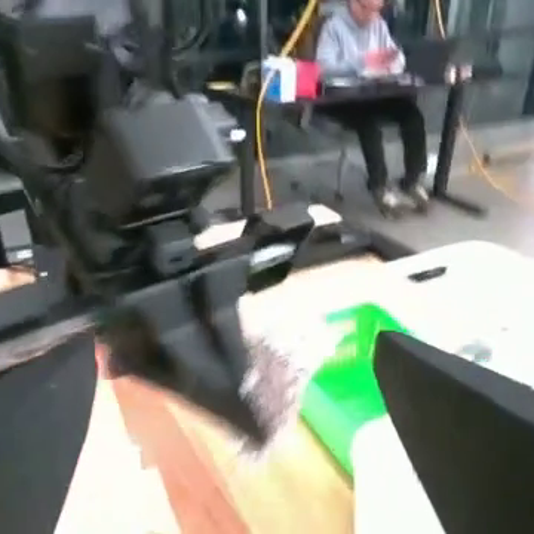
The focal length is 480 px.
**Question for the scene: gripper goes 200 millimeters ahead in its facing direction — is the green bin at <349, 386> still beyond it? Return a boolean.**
true

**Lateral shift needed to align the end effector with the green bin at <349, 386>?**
Seen from the wrist camera, the green bin at <349, 386> is offset from the fingertips by 12.2 centimeters to the right.

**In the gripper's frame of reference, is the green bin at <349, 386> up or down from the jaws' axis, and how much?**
In the end effector's frame, the vertical correction needed to align with the green bin at <349, 386> is 19.3 centimeters down.

